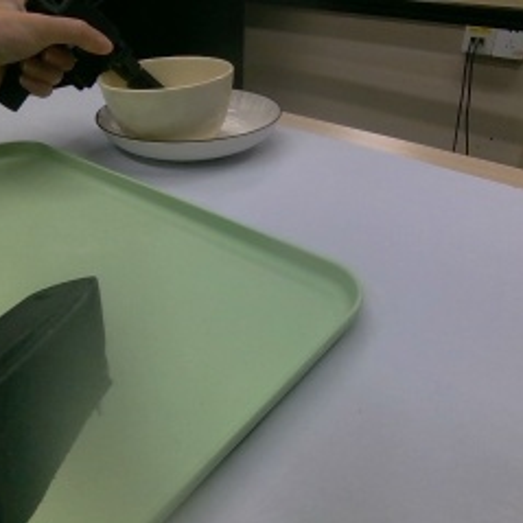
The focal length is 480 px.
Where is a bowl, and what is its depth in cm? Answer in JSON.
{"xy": [178, 112], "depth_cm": 41.5}
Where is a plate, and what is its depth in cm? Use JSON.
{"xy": [254, 114], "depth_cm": 49.0}
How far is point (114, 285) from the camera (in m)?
0.27
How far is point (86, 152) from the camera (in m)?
0.45
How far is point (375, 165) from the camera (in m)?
0.43
